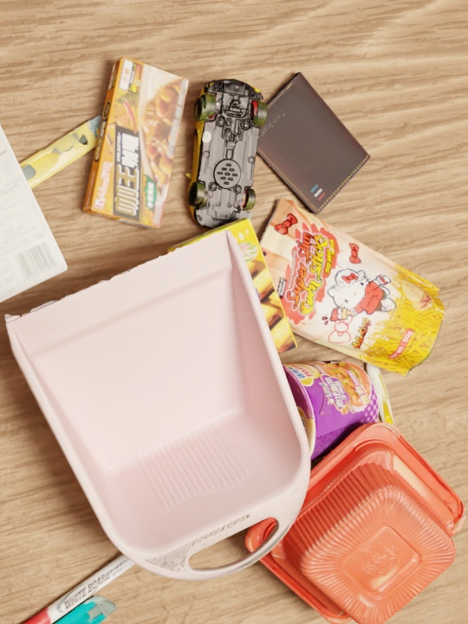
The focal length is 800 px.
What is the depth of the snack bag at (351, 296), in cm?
83.9
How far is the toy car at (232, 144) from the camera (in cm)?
80.3
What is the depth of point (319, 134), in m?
0.836
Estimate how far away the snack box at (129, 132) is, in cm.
78.1
